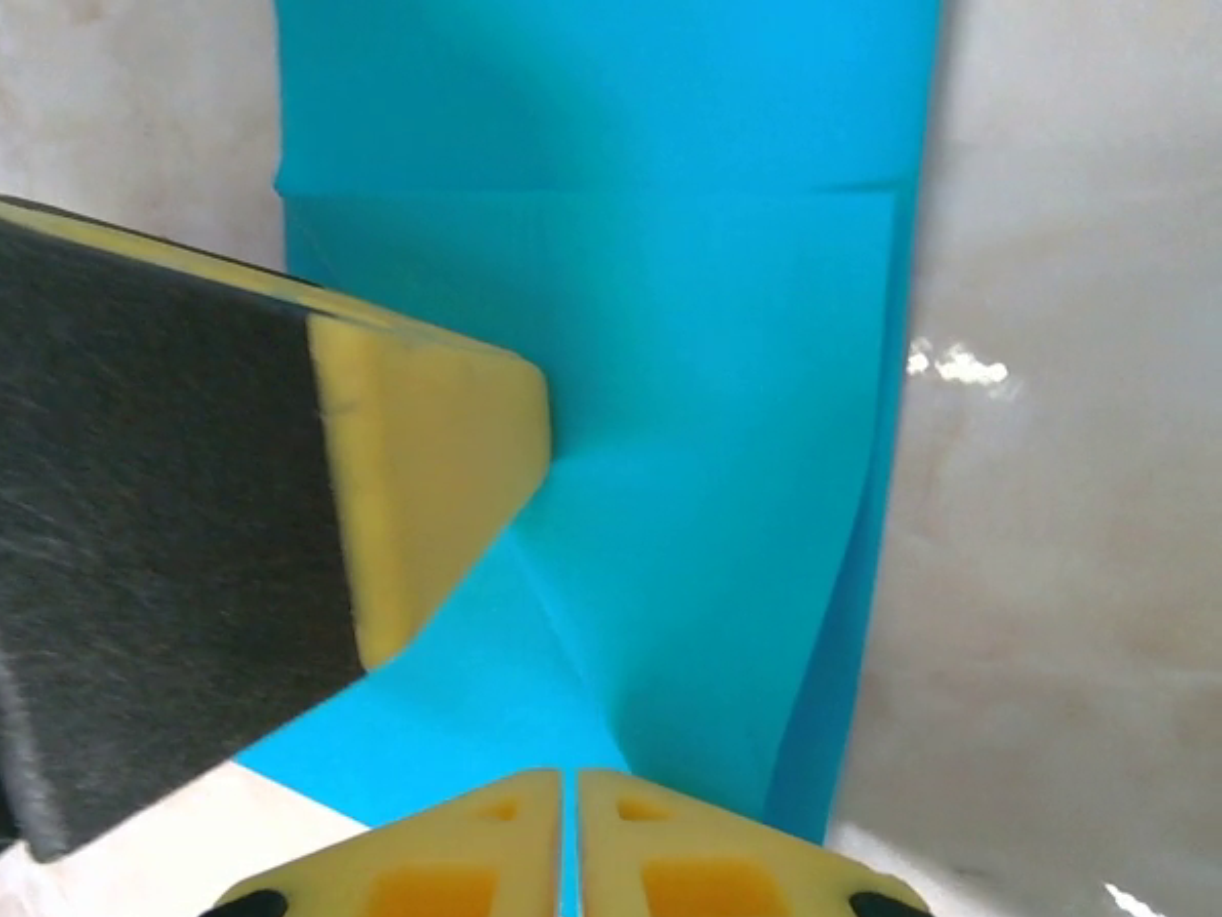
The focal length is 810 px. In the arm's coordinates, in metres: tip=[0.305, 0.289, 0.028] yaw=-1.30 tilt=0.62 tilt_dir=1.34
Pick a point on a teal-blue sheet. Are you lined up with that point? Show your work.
Teal-blue sheet: pixel (655, 195)
Going straight down, the gripper lands at: (642, 743)
Gap right in the picture ≈ 0.003 m
Gap up in the picture ≈ 0.070 m
Picture right, in the arm's axes = (cos(yaw), sin(yaw)) = (cos(-1.30), sin(-1.30)) = (0.267, -0.964)
Picture up, in the arm's axes = (-sin(yaw), cos(yaw)) = (0.964, 0.267)
Move = gap right * picture right + gap up * picture up = 0.003 * (0.267, -0.964) + 0.070 * (0.964, 0.267) = (0.068, 0.016) m
Goal = tip + move = (0.305, 0.289) + (0.068, 0.016) = (0.373, 0.305) m
Length of the move = sqrt(0.068^2 + 0.016^2) = 0.070 m
Lined up (within 0.02 m)? 0.070 >= 0.02, so no
